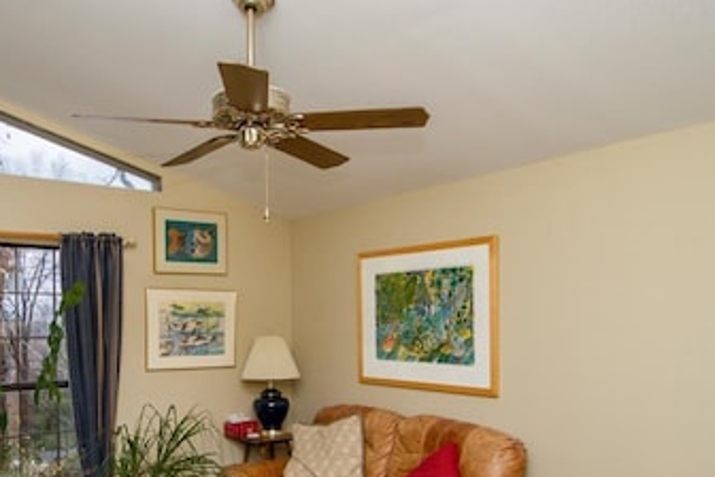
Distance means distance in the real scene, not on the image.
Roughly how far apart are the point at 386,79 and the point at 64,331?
246 centimetres

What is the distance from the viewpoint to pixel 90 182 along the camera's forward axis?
404 cm

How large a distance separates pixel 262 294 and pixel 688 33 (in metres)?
3.23

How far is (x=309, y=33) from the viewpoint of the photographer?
264 cm

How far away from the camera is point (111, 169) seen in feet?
13.7

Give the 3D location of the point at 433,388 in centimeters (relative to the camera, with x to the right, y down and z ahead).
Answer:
(46, 95, 386)

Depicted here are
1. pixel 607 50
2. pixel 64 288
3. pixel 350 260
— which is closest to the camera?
pixel 607 50

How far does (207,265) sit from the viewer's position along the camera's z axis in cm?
446

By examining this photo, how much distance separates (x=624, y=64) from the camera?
2.65 metres

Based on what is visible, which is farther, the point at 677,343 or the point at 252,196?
the point at 252,196

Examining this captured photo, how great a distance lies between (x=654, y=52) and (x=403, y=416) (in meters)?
2.40

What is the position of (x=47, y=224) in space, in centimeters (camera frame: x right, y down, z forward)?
(-201, -9, 377)

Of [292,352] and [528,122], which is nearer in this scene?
[528,122]

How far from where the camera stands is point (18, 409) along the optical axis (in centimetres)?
357

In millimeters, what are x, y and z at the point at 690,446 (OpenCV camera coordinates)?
(1430, 922, 2834)

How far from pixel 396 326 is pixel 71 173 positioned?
7.88 feet

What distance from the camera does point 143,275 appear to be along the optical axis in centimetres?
414

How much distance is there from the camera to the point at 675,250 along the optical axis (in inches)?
117

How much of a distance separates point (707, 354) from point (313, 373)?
2.66 m

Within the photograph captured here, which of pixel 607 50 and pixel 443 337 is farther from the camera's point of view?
pixel 443 337

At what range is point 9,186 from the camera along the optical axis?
366 centimetres

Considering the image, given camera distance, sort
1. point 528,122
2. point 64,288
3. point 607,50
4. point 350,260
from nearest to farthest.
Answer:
point 607,50, point 528,122, point 64,288, point 350,260

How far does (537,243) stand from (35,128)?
3.16m
